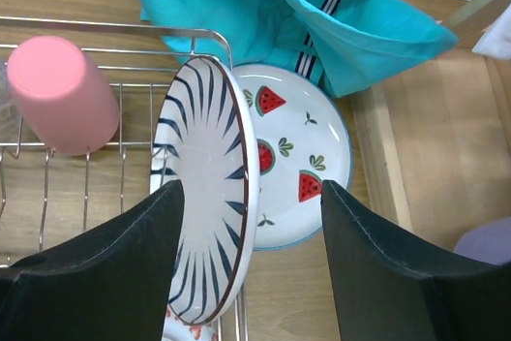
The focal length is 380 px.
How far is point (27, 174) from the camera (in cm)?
37.0
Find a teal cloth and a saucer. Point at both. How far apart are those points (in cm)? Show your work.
Teal cloth: at (276, 7), depth ≈ 42.0 cm
Saucer: at (301, 133), depth ≈ 44.4 cm
Offset across the image ≈ 14.2 cm
Depth offset = 44.4 - 42.0 = 2.4 cm
Straight-line distance = √(offset across the image² + depth offset²) = √(14.2² + 2.4²) = 14.4 cm
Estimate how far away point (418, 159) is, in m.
0.478
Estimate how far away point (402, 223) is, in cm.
39.9
